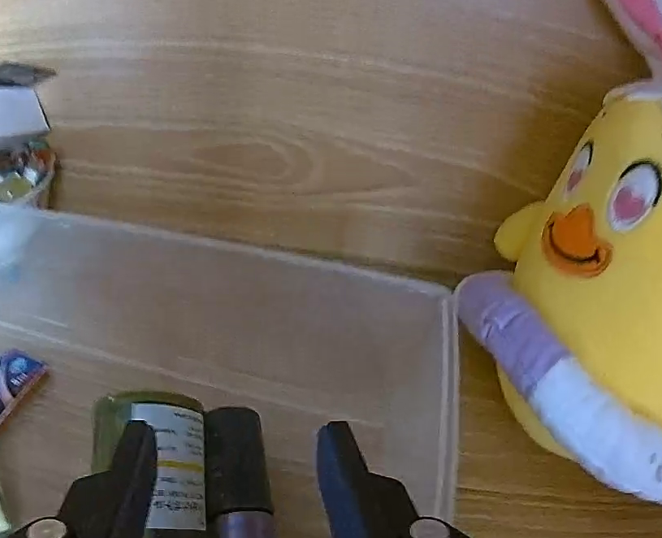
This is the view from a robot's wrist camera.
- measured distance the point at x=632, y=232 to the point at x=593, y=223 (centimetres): 2.1
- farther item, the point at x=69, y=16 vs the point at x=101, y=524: point at x=69, y=16
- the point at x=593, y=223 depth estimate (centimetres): 18.5
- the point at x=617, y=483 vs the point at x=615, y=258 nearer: point at x=617, y=483
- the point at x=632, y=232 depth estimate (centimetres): 16.6
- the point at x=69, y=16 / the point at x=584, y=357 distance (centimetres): 32.3
